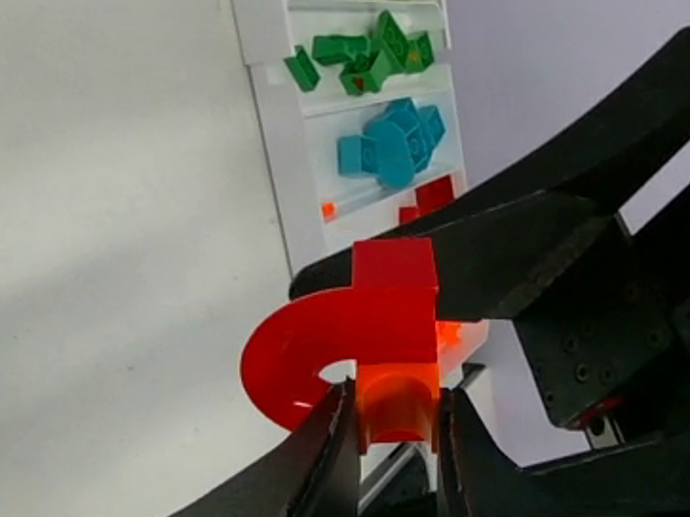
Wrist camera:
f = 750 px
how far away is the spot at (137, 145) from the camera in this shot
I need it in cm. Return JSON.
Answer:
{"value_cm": 46}
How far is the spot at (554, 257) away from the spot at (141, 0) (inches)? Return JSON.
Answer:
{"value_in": 14}
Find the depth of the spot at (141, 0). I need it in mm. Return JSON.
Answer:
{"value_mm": 467}
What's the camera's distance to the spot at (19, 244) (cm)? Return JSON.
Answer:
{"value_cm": 39}
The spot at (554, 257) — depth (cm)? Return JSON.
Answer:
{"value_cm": 20}
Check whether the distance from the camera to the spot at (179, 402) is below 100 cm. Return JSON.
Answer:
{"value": true}
